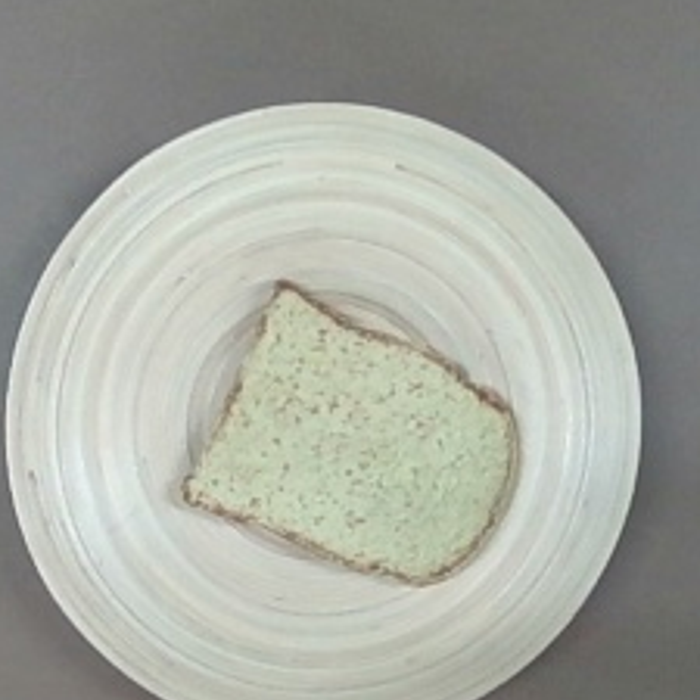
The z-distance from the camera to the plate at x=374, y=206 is 57.9 cm.
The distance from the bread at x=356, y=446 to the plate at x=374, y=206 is 11.5 cm.
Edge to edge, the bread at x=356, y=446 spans 14.2 cm.
